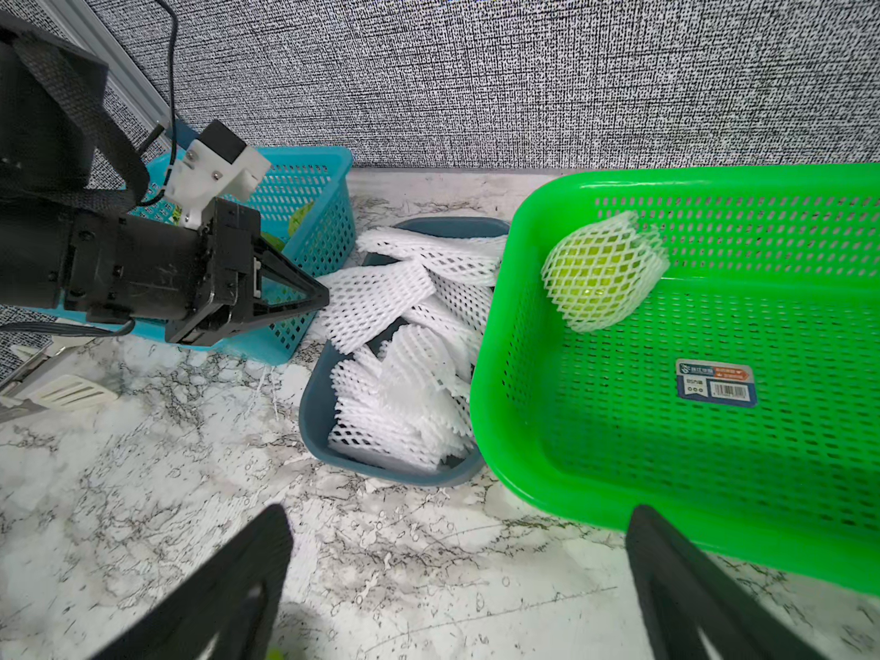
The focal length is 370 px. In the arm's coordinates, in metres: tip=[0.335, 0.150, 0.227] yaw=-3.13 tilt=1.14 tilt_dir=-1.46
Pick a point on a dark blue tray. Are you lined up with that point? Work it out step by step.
Dark blue tray: pixel (318, 404)
Going straight down, the gripper lands at: (529, 593)
Gap right in the image ≈ -0.163 m
Gap up in the image ≈ 0.121 m
Image right, in the arm's axes = (cos(yaw), sin(yaw)) = (cos(-3.13), sin(-3.13)) = (-1.000, -0.012)
Image up, in the arm's axes = (-sin(yaw), cos(yaw)) = (0.012, -1.000)
Move = gap right * image right + gap up * image up = -0.163 * (-1.000, -0.012) + 0.121 * (0.012, -1.000) = (0.164, -0.119) m
New position = tip + move = (0.335, 0.150) + (0.164, -0.119) = (0.499, 0.031) m
Length of the move = sqrt(0.164^2 + (-0.119)^2) = 0.203 m
Lined up (within 0.02 m)? 0.203 >= 0.02, so no
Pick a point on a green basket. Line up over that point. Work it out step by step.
Green basket: pixel (835, 280)
Going straight down, the gripper lands at: (529, 593)
Gap right in the image ≈ 0.283 m
Gap up in the image ≈ 0.205 m
Image right, in the arm's axes = (cos(yaw), sin(yaw)) = (cos(-3.13), sin(-3.13)) = (-1.000, -0.012)
Image up, in the arm's axes = (-sin(yaw), cos(yaw)) = (0.012, -1.000)
Move = gap right * image right + gap up * image up = 0.283 * (-1.000, -0.012) + 0.205 * (0.012, -1.000) = (-0.281, -0.208) m
New position = tip + move = (0.335, 0.150) + (-0.281, -0.208) = (0.054, -0.058) m
Length of the move = sqrt((-0.281)^2 + (-0.208)^2) = 0.350 m
Already lined up (within 0.02 m)? 0.350 >= 0.02, so no
